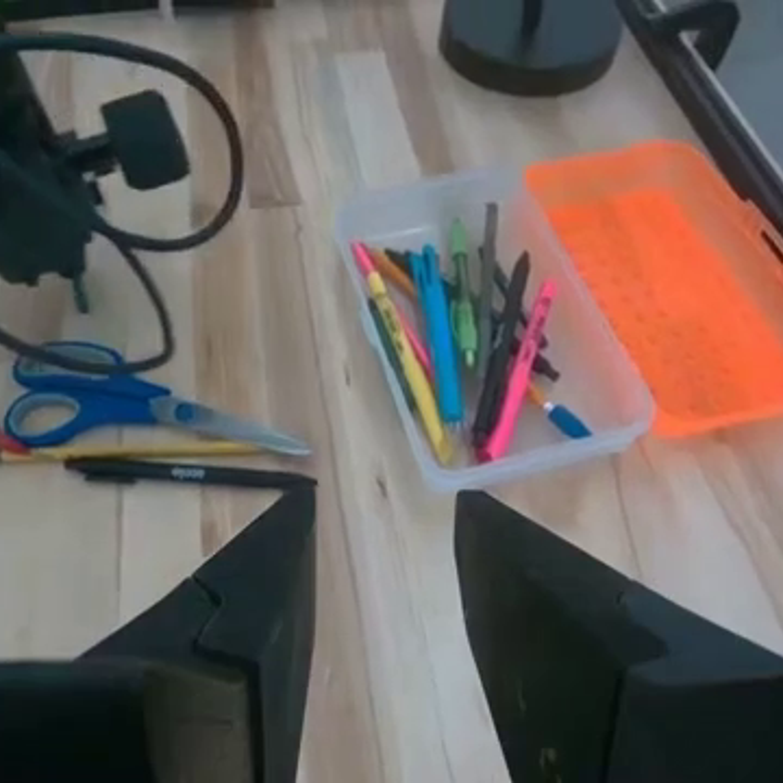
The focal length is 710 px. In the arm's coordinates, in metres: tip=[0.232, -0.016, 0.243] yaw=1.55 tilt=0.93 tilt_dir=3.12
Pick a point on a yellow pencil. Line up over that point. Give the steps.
Yellow pencil: pixel (420, 390)
Where the gripper would land: (345, 740)
Error right in the image ≈ 0.046 m
Error up in the image ≈ 0.183 m
Image right, in the arm's axes = (cos(yaw), sin(yaw)) = (cos(1.55), sin(1.55)) = (0.021, 1.000)
Image up, in the arm's axes = (-sin(yaw), cos(yaw)) = (-1.000, 0.021)
Move = error right × image right + error up × image up = 0.046 × (0.021, 1.000) + 0.183 × (-1.000, 0.021) = (-0.182, 0.050) m
New position = tip + move = (0.232, -0.016) + (-0.182, 0.050) = (0.050, 0.034) m
Distance to move = √((-0.182)² + 0.050²) = 0.189 m
Lined up before the move (within 0.02 m)? 0.189 ≥ 0.02, so no
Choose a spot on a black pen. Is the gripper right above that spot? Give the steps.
Black pen: pixel (122, 470)
Where the gripper would land: (345, 740)
Error right in the image ≈ -0.124 m
Error up in the image ≈ 0.138 m
Image right, in the arm's axes = (cos(yaw), sin(yaw)) = (cos(1.55), sin(1.55)) = (0.021, 1.000)
Image up, in the arm's axes = (-sin(yaw), cos(yaw)) = (-1.000, 0.021)
Move = error right × image right + error up × image up = -0.124 × (0.021, 1.000) + 0.138 × (-1.000, 0.021) = (-0.141, -0.121) m
New position = tip + move = (0.232, -0.016) + (-0.141, -0.121) = (0.091, -0.137) m
Distance to move = √((-0.141)² + (-0.121)²) = 0.186 m
Lined up (within 0.02 m)? 0.186 ≥ 0.02, so no
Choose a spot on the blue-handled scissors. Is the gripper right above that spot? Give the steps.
Blue-handled scissors: pixel (107, 401)
Where the gripper would land: (345, 740)
Error right in the image ≈ -0.139 m
Error up in the image ≈ 0.184 m
Image right, in the arm's axes = (cos(yaw), sin(yaw)) = (cos(1.55), sin(1.55)) = (0.021, 1.000)
Image up, in the arm's axes = (-sin(yaw), cos(yaw)) = (-1.000, 0.021)
Move = error right × image right + error up × image up = -0.139 × (0.021, 1.000) + 0.184 × (-1.000, 0.021) = (-0.187, -0.135) m
New position = tip + move = (0.232, -0.016) + (-0.187, -0.135) = (0.045, -0.151) m
Distance to move = √((-0.187)² + (-0.135)²) = 0.231 m
Lined up (within 0.02 m)? 0.231 ≥ 0.02, so no
